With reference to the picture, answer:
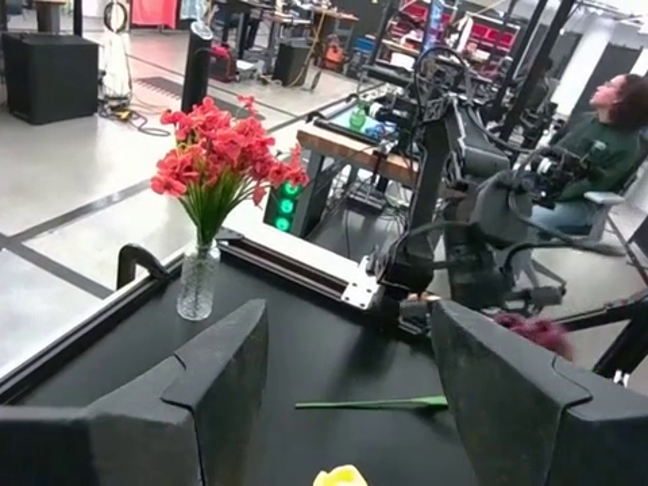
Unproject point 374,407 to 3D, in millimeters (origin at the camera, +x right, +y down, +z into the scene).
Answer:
(73, 238, 633)

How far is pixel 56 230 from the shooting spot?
2.173 meters

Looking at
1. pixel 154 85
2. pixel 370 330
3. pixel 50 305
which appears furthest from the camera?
pixel 154 85

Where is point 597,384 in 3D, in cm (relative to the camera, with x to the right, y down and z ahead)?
(4.1, 2.1, 6.5)

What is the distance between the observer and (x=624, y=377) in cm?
67.5

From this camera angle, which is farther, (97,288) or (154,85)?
(154,85)

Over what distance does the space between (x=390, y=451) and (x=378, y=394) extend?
0.095 m

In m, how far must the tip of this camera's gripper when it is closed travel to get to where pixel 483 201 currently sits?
0.390

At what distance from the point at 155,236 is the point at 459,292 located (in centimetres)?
214.2

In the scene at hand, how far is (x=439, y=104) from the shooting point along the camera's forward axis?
72.5 cm

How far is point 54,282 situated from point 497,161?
1.926 meters

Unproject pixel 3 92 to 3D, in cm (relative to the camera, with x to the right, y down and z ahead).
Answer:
(-254.1, -119.3, 339.0)

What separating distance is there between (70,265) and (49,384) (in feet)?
5.506

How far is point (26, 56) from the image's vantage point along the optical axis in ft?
9.394

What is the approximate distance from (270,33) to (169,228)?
13.675 ft

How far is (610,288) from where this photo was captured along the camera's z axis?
3.185m

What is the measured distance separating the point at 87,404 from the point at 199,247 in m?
0.245

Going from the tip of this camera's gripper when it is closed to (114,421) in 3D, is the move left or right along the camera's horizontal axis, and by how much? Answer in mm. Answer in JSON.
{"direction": "left", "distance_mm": 28}

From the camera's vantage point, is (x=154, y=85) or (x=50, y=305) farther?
(x=154, y=85)

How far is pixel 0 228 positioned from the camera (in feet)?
6.777

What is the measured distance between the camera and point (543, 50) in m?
1.543

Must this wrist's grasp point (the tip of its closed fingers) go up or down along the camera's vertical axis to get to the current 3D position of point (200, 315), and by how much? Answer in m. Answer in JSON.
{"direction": "down", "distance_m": 0.095}

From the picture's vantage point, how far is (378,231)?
2.581 m

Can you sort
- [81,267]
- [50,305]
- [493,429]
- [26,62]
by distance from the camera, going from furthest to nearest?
[26,62] > [81,267] > [50,305] > [493,429]

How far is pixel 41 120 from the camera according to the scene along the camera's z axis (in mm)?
3128

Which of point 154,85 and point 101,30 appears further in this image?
point 154,85

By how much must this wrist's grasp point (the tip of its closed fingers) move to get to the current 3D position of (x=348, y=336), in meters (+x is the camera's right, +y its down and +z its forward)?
(0.034, 0.141, 0.642)
